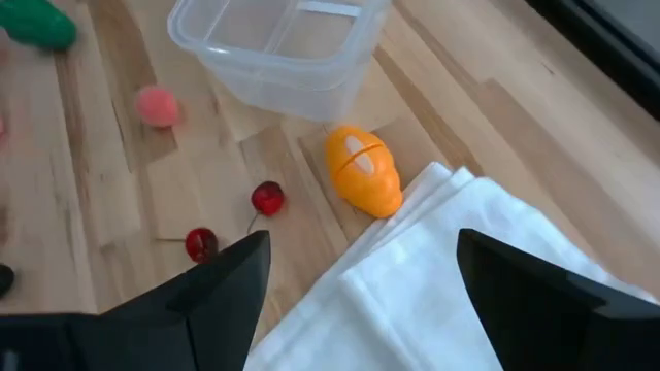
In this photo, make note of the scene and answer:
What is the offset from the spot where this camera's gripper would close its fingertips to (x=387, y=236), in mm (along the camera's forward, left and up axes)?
(113, -23, -15)

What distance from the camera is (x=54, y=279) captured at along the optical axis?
0.241 m

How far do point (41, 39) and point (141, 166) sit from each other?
17.4cm

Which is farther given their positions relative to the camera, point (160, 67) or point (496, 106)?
point (160, 67)

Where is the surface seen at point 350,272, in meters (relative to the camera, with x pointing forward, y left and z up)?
(0.206, -0.008, -0.053)

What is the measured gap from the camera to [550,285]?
6.7 cm

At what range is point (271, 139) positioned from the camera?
26.5 cm

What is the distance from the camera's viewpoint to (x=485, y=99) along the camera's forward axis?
257 mm

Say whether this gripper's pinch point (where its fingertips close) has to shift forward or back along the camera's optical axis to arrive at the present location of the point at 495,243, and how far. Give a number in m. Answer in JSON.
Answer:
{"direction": "back", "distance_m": 0.018}

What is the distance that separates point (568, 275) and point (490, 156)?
18.2 cm

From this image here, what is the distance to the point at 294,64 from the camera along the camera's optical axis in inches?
7.13

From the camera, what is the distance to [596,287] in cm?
6.7

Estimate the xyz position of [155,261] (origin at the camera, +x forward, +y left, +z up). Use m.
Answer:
(0.238, 0.129, -0.053)

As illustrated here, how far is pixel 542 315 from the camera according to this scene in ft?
0.224

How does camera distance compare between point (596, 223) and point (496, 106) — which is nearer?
point (596, 223)

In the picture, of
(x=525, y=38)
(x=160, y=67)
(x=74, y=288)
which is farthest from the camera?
(x=160, y=67)

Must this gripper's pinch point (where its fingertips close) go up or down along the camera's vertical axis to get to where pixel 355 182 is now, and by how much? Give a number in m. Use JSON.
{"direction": "up", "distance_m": 0.021}

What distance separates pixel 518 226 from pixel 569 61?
14.9 centimetres

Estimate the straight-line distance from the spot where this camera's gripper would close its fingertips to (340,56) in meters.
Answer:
0.115

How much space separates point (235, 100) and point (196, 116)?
35 mm

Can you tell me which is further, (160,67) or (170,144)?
(160,67)

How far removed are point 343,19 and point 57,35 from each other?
0.270m

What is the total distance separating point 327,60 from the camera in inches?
7.13

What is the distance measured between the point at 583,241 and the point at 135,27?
0.421 metres

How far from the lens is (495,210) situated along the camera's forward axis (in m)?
0.218

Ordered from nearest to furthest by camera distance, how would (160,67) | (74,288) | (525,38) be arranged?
(74,288), (525,38), (160,67)

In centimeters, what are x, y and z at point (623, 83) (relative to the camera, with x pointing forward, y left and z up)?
(24.6, -21.2, 7.6)
